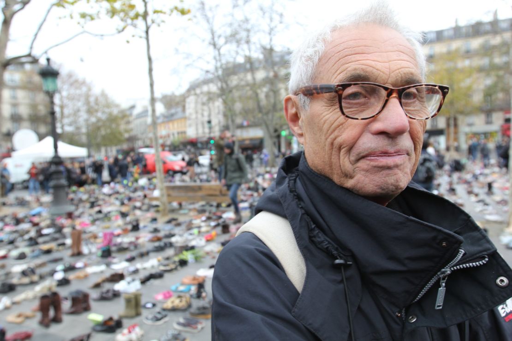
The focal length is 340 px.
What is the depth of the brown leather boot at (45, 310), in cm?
407.4
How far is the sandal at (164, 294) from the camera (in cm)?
463.7
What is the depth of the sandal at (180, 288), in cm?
484.8
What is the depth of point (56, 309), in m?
4.113
